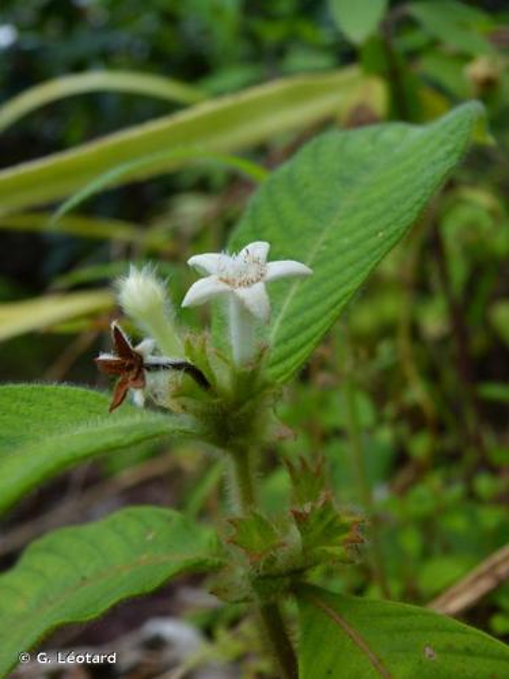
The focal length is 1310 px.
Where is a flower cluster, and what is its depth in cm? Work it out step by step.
Location: (164, 333)
Edge pixels: (107, 374), (292, 260)
Size in pixels = sqrt((292 - 107)^2 + (374 - 260)^2) = 217 px
Physical size ≈ 2.4 cm
Depth = focal length * physical size / size in pixels = 1310 * 2.4 / 217 = 14.5 cm
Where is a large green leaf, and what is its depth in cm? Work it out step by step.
Location: (344, 216)
Edge pixels: (270, 371), (474, 102)
Size in pixels = sqrt((474 - 270)^2 + (371 - 102)^2) = 338 px
Physical size ≈ 4.3 cm
Depth = focal length * physical size / size in pixels = 1310 * 4.3 / 338 = 16.7 cm
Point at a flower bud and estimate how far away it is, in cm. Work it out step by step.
Location: (149, 308)
Edge pixels: (129, 270), (177, 356)
Size in pixels = sqrt((177 - 129)^2 + (356 - 270)^2) = 98 px
Physical size ≈ 1.1 cm
Depth = focal length * physical size / size in pixels = 1310 * 1.1 / 98 = 14.7 cm
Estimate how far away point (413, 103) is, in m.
0.251
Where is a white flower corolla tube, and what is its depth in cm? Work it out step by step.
Location: (240, 289)
Edge pixels: (235, 361), (254, 242)
Size in pixels = sqrt((254 - 235)^2 + (361 - 242)^2) = 121 px
Physical size ≈ 1.3 cm
Depth = focal length * physical size / size in pixels = 1310 * 1.3 / 121 = 14.1 cm
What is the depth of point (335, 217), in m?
0.170
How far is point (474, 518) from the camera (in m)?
0.228
